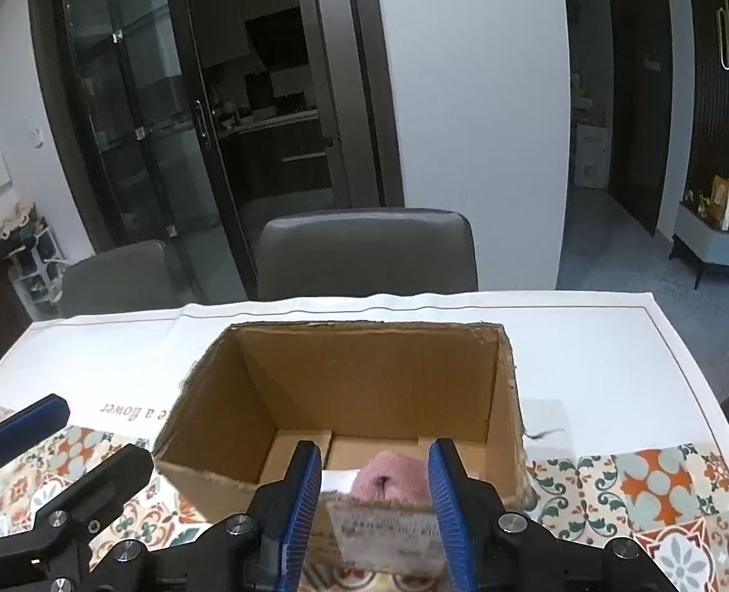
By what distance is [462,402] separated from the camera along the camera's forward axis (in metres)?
0.320

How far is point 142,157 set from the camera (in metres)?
1.478

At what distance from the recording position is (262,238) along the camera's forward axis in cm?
65.9

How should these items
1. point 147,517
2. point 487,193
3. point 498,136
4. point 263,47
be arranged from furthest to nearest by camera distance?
point 263,47
point 487,193
point 498,136
point 147,517

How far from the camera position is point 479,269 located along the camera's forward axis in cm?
146.6

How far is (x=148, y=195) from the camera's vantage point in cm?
160.8

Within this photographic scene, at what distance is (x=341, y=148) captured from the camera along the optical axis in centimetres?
150.4

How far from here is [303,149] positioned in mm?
3194

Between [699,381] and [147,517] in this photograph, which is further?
[699,381]

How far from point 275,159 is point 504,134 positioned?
2.557 meters

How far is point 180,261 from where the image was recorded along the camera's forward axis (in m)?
1.746

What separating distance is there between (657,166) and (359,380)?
2.837 meters

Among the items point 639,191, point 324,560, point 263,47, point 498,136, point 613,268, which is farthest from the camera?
point 263,47

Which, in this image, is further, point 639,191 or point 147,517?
point 639,191

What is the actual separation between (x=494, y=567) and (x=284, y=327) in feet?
0.883

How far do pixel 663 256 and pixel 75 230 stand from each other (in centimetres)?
344.8

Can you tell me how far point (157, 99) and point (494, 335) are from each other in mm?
1694

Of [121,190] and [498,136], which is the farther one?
[121,190]

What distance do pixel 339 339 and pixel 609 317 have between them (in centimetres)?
41.7

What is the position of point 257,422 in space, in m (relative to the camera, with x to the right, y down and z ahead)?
(-0.107, 0.122, 0.359)

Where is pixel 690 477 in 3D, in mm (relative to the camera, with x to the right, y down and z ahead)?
(336, 171, 258)

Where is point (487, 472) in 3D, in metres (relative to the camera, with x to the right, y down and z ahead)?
(0.108, 0.151, 0.299)

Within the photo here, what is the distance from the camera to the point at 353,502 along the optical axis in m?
0.175
